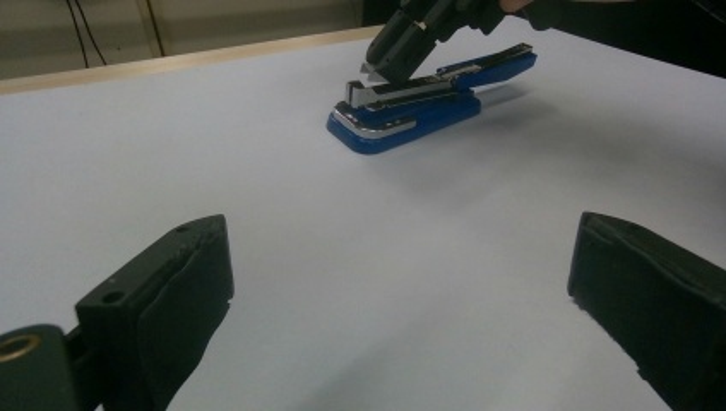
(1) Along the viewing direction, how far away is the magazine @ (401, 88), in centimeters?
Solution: 28.0
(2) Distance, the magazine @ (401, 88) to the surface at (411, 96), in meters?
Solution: 0.011
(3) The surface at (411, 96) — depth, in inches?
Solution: 11.2
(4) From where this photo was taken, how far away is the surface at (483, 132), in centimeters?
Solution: 30.0
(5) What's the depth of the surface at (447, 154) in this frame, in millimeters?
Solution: 271
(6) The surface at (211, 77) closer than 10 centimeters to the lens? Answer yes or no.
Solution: no
